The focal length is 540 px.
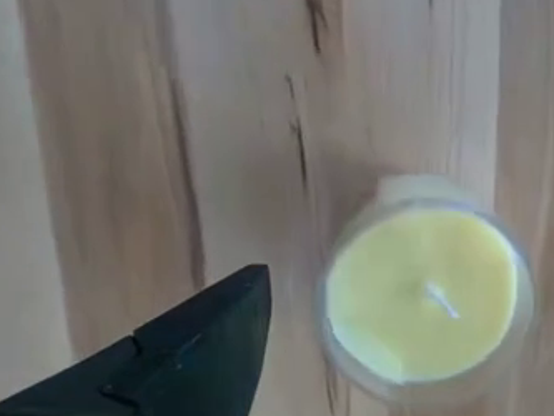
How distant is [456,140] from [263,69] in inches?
2.31

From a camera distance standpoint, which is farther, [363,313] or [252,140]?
[252,140]

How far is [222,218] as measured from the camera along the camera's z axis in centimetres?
16.5

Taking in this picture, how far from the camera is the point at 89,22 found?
157mm

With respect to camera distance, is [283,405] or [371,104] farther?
[283,405]

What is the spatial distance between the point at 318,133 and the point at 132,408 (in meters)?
0.107

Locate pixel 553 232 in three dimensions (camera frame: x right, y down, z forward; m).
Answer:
(0.084, 0.008, 0.152)

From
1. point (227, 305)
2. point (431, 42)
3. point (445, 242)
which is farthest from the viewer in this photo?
point (431, 42)

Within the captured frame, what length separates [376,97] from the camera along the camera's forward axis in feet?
0.493

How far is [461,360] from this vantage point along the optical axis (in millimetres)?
127

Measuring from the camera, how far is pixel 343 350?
5.19 inches

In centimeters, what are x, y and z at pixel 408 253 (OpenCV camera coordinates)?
(3.1, 1.1, 12.3)

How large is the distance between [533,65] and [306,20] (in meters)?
0.065

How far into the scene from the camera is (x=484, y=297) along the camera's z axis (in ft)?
0.404

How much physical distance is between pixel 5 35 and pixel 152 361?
12.7 centimetres

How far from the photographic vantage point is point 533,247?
154mm

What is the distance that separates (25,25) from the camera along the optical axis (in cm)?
15.9
